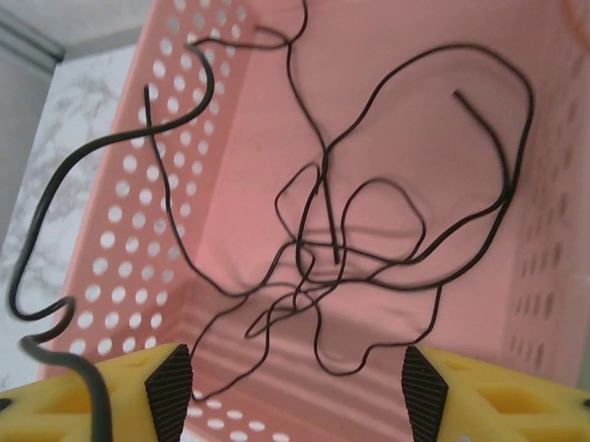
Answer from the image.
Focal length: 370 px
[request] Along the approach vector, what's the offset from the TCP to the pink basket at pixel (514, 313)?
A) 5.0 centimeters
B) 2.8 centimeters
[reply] A
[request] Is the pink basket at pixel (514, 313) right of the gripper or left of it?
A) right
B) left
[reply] A
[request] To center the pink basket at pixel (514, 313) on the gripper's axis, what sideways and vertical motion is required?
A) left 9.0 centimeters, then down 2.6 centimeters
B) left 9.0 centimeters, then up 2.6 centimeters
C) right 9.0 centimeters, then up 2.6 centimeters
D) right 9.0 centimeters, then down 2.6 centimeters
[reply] D
